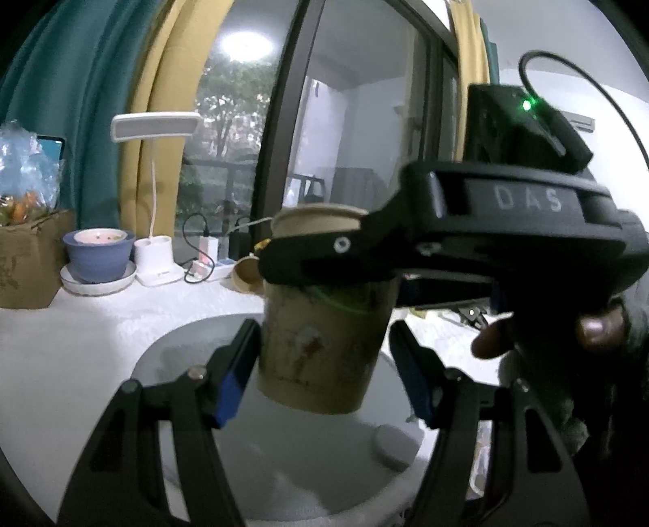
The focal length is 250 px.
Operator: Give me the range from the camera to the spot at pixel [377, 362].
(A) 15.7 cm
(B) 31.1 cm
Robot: (B) 31.1 cm
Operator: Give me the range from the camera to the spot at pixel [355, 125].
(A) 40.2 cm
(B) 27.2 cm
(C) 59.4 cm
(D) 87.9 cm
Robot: (D) 87.9 cm
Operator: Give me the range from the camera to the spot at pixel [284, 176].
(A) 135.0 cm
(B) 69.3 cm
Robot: (B) 69.3 cm
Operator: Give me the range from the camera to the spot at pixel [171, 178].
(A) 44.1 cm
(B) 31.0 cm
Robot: (A) 44.1 cm
